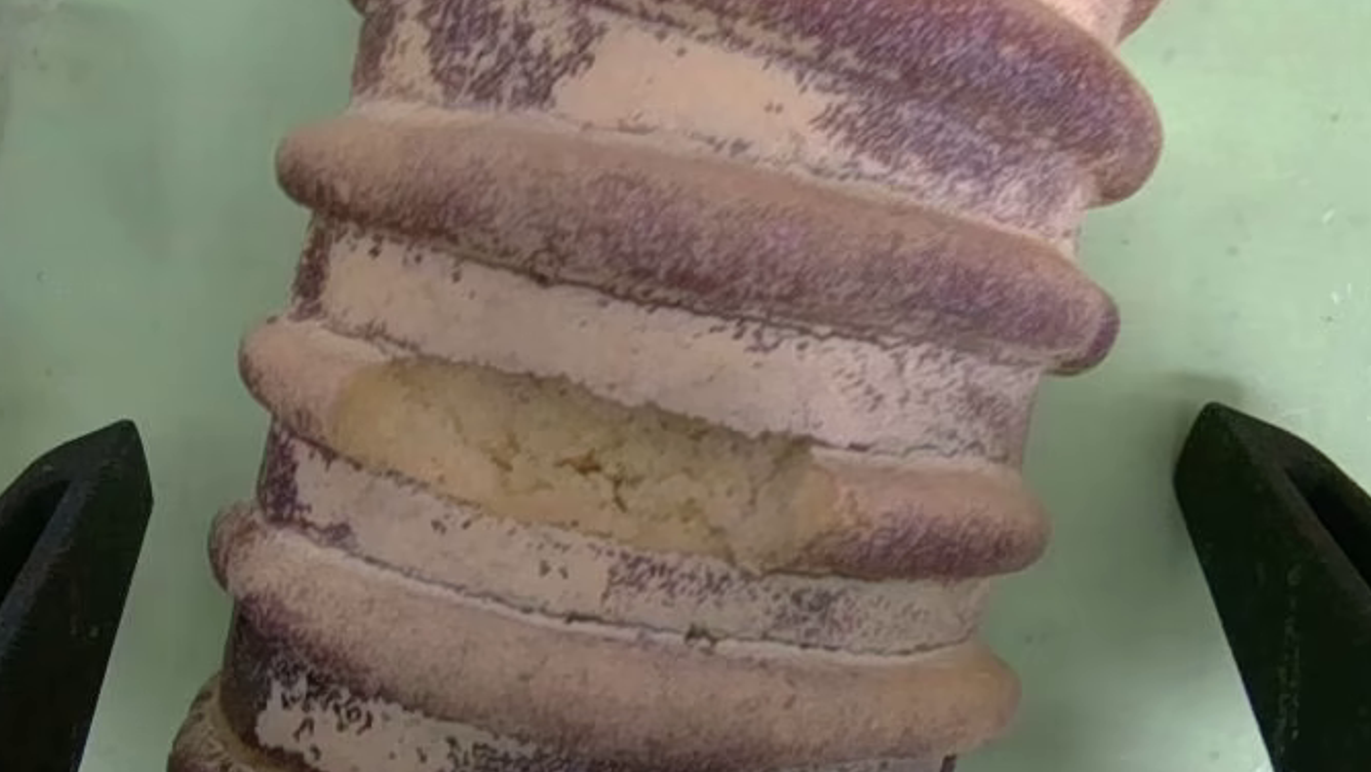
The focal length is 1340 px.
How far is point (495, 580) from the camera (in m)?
0.097
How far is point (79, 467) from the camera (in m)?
0.118
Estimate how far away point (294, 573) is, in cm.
10.3
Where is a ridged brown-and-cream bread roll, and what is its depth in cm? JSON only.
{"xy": [655, 596], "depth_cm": 9.5}
